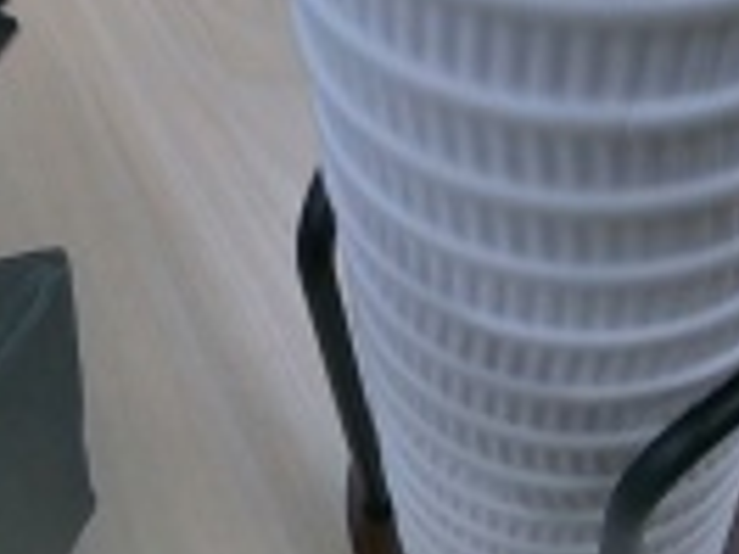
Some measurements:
<question>Depth to pixel (641, 388), please. Round it. Don't use digits.</question>
<answer>Seventeen centimetres.</answer>
<question>Farther one, pixel (137, 489) or pixel (557, 260)?</question>
<answer>Pixel (137, 489).</answer>
<question>Roughly how much farther back than pixel (19, 551) is pixel (562, 444)? Round it. Don't use digits.</question>
<answer>Ten centimetres.</answer>
<question>Find the real distance, not the image one, between pixel (137, 489) and pixel (557, 260). Round it. Don't use digits.</question>
<answer>Nineteen centimetres.</answer>
<question>Judging from the image, how far is pixel (641, 388) from pixel (19, 551)? Round it. Don't use digits.</question>
<answer>Eleven centimetres.</answer>
<question>Which one is more in the foreground, pixel (523, 484) or pixel (590, 53)?</question>
<answer>Pixel (590, 53).</answer>
